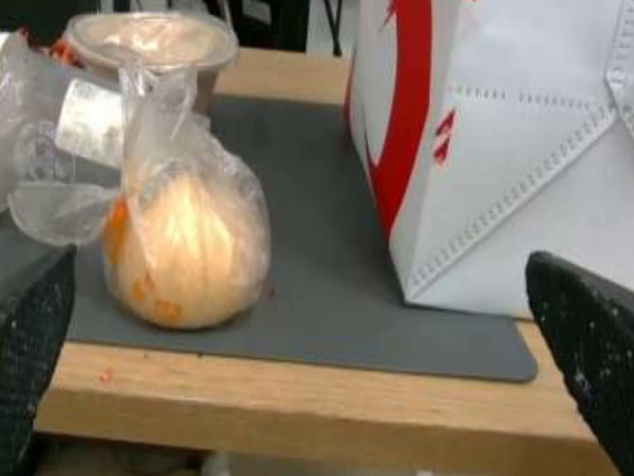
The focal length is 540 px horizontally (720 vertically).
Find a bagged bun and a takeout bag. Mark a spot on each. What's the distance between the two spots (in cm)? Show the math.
Bagged bun: pixel (189, 242), depth: about 27.3 cm
Takeout bag: pixel (585, 60), depth: about 26.4 cm
Difference across the image: about 20.8 cm
Depth difference = 27.3 - 26.4 = 0.9 cm
Total distance = sqrt(difference across the image^2 + depth difference^2) = sqrt(20.8^2 + 0.9^2) = 20.8 cm
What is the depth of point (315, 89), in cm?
68.5
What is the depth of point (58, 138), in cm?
34.1
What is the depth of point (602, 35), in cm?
26.0
